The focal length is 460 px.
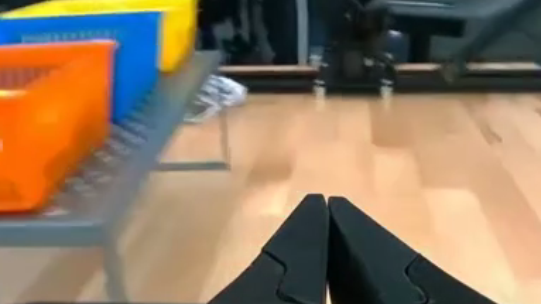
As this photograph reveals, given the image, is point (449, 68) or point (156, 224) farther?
point (449, 68)

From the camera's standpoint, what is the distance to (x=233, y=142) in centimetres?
63.6

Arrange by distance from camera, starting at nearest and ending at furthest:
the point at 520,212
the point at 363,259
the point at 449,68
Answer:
the point at 363,259 < the point at 520,212 < the point at 449,68

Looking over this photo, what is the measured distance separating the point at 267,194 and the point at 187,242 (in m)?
0.112

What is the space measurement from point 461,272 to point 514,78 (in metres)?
0.487

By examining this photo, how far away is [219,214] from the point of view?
0.471 meters

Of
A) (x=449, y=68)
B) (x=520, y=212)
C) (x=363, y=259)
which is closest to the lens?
(x=363, y=259)

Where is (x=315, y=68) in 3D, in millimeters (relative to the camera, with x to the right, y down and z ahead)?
(78, -144, 783)

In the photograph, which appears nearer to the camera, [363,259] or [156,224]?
[363,259]

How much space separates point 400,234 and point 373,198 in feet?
0.215

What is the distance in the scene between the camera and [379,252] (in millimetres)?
76

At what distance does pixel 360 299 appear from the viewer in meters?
0.074

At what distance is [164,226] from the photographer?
1.489ft

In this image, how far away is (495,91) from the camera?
0.748 m

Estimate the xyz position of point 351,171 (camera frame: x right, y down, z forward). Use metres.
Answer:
(0.095, 0.023, 0.540)

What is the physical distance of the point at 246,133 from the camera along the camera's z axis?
660mm

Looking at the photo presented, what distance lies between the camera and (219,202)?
49.2cm

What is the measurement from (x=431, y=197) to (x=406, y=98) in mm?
312

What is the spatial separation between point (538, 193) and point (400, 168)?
146 mm

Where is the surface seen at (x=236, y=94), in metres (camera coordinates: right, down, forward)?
(-0.055, -0.095, 0.748)

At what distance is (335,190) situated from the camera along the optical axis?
1.654ft

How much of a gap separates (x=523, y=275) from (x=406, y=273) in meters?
0.358
